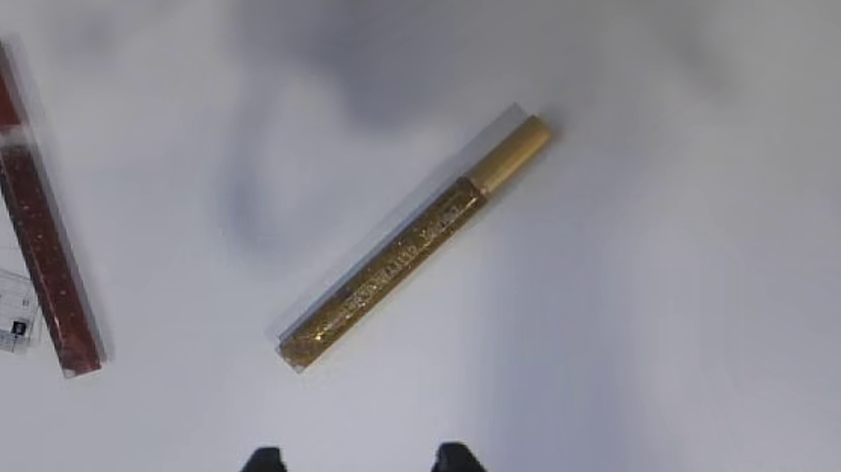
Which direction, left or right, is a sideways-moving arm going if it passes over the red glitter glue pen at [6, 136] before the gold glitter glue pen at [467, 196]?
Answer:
right
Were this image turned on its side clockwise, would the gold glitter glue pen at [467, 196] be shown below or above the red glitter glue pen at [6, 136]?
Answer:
below
